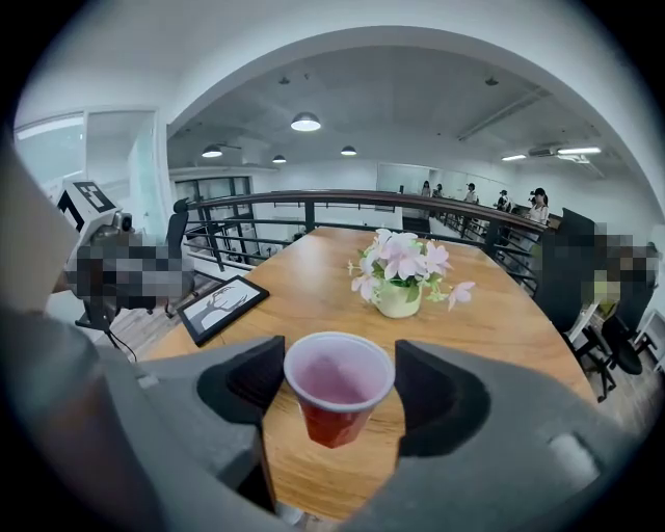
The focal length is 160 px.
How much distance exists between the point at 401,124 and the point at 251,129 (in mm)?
4684

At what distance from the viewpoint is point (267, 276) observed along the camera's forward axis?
18.28 inches

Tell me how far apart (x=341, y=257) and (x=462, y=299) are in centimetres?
42.4

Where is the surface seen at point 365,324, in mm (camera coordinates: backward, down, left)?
(-312, 129, -61)

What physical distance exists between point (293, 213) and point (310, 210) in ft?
19.08

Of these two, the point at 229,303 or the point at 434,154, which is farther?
the point at 434,154

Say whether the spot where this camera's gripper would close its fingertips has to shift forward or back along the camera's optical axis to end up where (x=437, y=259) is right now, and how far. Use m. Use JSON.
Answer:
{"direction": "forward", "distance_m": 0.153}

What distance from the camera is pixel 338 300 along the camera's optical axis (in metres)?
0.38

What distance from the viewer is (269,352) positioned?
69mm

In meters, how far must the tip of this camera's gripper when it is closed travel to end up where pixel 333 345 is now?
0.01

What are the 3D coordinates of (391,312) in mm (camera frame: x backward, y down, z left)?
(-319, 106, -119)

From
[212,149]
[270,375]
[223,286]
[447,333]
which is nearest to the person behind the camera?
[270,375]

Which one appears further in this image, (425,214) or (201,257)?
(425,214)

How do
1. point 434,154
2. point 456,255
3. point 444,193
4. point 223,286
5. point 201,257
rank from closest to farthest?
point 223,286 → point 456,255 → point 201,257 → point 434,154 → point 444,193

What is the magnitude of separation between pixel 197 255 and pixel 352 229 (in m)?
2.59

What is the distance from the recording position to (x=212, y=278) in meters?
1.75

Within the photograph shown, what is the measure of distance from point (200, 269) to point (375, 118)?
5.89m

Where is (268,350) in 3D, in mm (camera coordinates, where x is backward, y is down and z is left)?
(-69, 44, 33)

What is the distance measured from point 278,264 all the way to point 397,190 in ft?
20.77

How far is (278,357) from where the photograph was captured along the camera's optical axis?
0.08 m

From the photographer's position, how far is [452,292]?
25.8cm

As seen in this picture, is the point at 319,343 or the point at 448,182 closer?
the point at 319,343

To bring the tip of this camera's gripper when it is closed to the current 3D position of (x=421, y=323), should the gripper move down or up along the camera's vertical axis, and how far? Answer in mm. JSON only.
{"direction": "down", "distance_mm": 81}

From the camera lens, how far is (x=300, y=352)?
0.289ft

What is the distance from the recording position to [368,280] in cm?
26.6

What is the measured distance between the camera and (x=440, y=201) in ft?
2.69

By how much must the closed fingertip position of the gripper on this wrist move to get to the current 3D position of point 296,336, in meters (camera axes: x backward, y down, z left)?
(-0.177, 0.089, 0.068)
